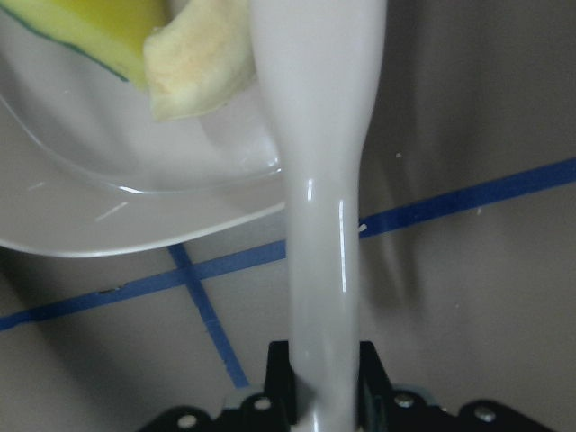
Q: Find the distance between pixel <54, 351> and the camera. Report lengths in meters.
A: 0.277 m.
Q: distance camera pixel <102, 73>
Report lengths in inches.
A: 7.7 in.
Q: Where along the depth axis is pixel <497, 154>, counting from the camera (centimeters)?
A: 17.2 cm.
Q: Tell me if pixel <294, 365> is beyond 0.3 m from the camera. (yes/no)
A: No.
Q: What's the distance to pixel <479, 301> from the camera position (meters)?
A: 0.197 m.
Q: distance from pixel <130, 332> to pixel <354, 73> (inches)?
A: 8.2 in.
